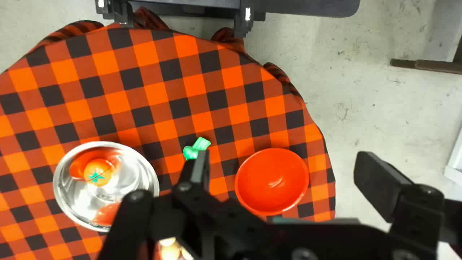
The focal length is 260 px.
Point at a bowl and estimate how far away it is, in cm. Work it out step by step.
Location: (271, 181)
Edges: (235, 181), (308, 181)
Size in the image = 308 - 235 = 73 px
True size ≈ 15.9 cm
Distance = focal length × true size / size in the image = 260 × 15.9 / 73 = 56.6 cm
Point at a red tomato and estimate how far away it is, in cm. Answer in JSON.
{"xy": [105, 217], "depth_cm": 57.8}
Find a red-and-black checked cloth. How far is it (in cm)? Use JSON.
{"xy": [140, 87], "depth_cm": 54.1}
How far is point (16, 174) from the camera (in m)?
0.576
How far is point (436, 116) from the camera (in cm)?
133.2
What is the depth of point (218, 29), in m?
1.117
